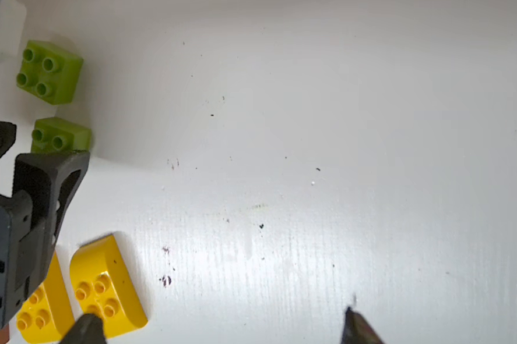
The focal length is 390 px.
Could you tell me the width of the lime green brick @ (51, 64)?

3.8 cm.

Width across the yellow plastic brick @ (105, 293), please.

3.8 cm.

